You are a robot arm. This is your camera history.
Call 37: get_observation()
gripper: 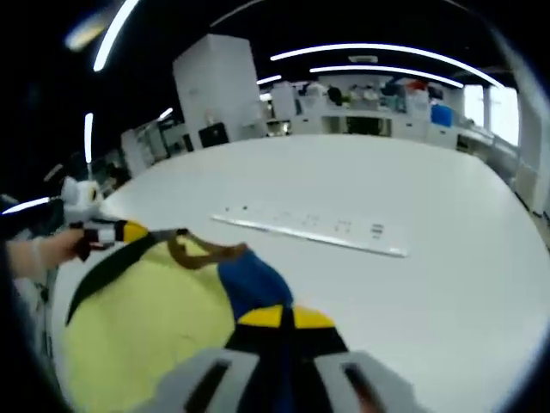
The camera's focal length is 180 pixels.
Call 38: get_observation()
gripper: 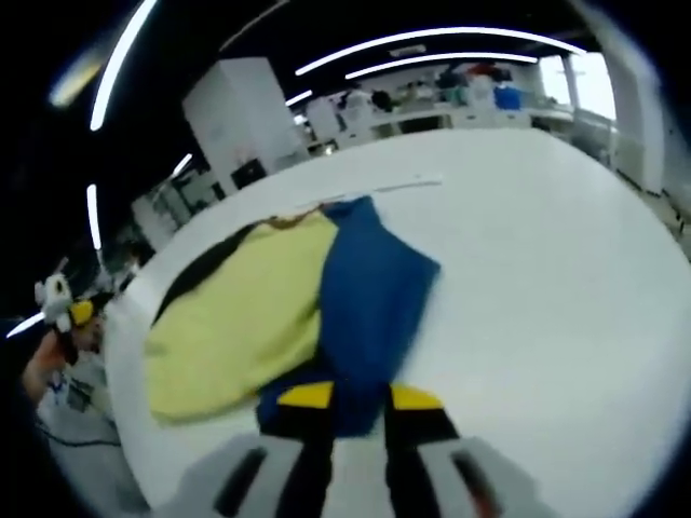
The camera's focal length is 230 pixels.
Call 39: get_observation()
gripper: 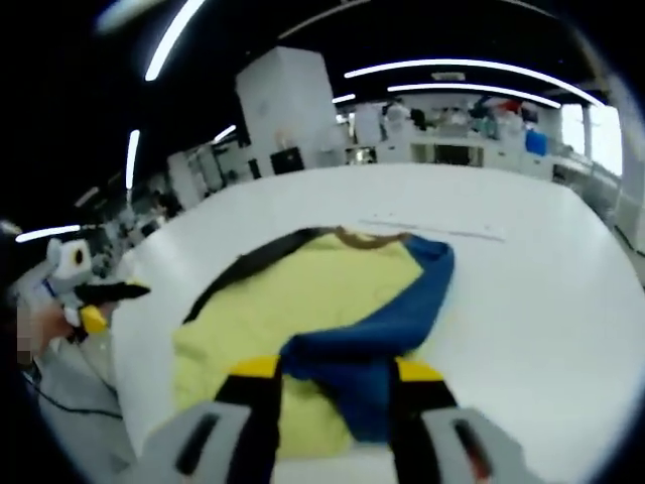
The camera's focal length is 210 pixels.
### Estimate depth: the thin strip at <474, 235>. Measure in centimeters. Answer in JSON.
{"estimate_cm": 31.2}

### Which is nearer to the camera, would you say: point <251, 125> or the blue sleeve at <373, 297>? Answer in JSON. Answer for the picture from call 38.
{"estimate": "blue sleeve at <373, 297>"}

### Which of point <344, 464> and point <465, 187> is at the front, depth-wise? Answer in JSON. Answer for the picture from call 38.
{"estimate": "point <344, 464>"}

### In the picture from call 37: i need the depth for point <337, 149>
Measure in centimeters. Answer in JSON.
{"estimate_cm": 50.6}

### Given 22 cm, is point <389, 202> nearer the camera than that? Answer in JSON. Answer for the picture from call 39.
{"estimate": false}

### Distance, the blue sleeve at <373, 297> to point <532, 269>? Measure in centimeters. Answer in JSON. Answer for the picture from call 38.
{"estimate_cm": 14.3}

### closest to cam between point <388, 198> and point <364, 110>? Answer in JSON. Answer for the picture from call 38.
{"estimate": "point <388, 198>"}

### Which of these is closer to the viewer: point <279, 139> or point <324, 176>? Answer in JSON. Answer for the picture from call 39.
{"estimate": "point <324, 176>"}

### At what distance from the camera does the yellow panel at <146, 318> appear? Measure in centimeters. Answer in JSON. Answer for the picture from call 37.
{"estimate_cm": 14.3}

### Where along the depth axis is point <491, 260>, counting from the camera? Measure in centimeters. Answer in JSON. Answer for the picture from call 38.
{"estimate_cm": 17.9}

